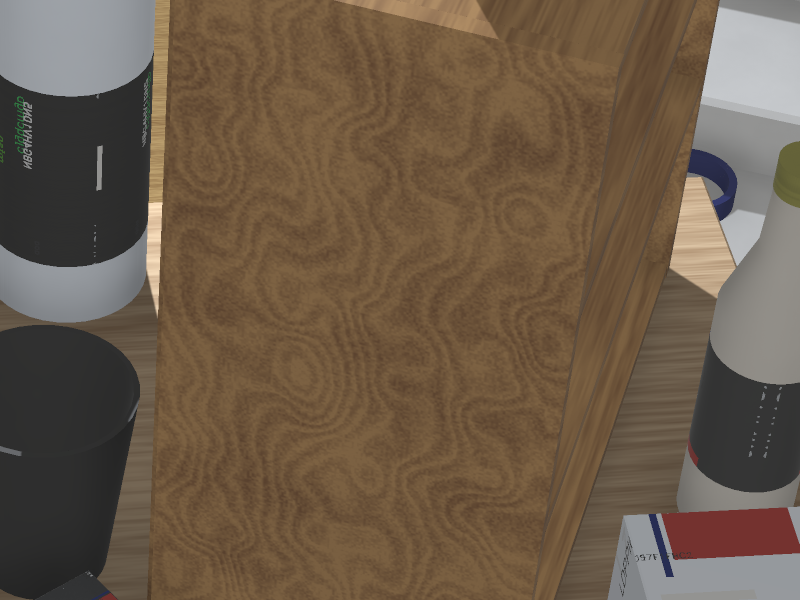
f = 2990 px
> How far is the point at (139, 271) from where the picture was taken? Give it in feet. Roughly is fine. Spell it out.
five feet
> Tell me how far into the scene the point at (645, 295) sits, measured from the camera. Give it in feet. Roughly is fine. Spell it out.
five feet
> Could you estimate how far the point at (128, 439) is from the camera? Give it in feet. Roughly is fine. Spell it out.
five feet
